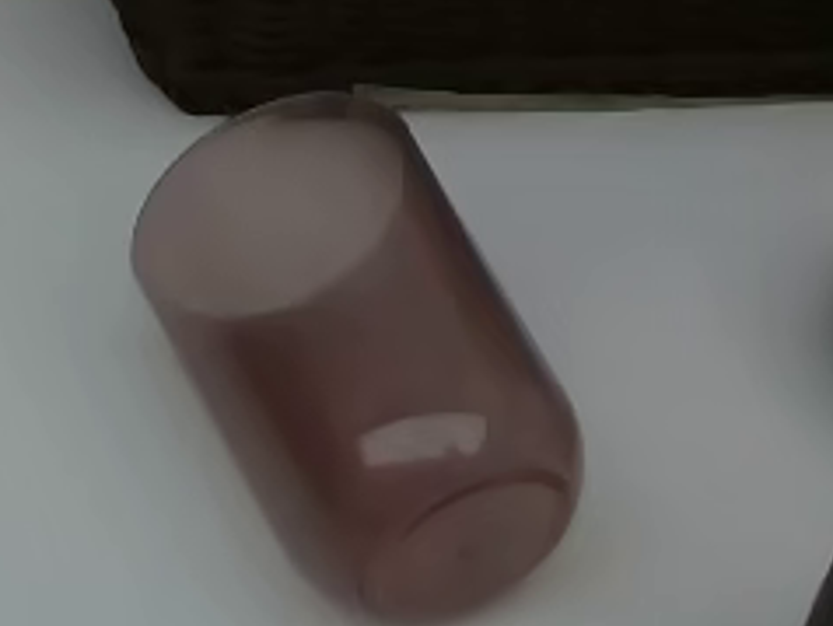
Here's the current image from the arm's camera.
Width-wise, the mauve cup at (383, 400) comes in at 2.5 inches.
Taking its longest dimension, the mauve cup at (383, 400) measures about 4.4 inches.
